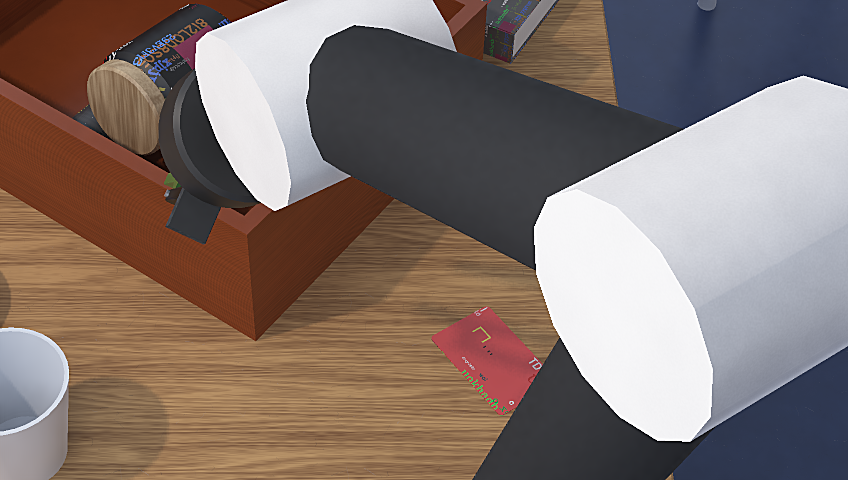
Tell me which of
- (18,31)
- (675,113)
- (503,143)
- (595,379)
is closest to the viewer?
(595,379)

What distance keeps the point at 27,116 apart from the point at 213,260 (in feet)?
0.580

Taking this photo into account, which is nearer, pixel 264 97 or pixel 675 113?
pixel 264 97

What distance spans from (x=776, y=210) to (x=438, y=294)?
0.719 meters

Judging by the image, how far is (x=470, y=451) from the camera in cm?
107.1

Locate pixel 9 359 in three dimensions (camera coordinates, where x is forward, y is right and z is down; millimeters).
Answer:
(1037, -281, 81)

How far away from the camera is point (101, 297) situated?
115.0 cm

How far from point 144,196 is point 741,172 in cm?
69.6

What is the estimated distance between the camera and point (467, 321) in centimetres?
114.6

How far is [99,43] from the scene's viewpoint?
4.364 feet

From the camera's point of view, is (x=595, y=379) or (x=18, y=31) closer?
(x=595, y=379)

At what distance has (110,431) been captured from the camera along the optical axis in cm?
107.2

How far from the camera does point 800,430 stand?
1854mm

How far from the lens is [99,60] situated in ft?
4.318

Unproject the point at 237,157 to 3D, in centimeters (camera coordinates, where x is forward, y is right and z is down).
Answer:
(71.9, -8.8, -3.9)

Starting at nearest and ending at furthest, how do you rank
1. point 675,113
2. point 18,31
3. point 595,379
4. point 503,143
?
1. point 595,379
2. point 503,143
3. point 18,31
4. point 675,113

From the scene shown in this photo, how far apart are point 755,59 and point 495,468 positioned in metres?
1.734

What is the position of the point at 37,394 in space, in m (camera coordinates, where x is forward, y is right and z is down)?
(1.058, -0.268, 0.107)

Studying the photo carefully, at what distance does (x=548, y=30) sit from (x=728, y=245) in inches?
37.06

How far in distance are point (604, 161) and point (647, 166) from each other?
42mm

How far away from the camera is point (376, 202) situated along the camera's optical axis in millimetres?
1199

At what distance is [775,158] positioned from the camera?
462mm

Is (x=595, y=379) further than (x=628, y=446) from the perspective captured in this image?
No
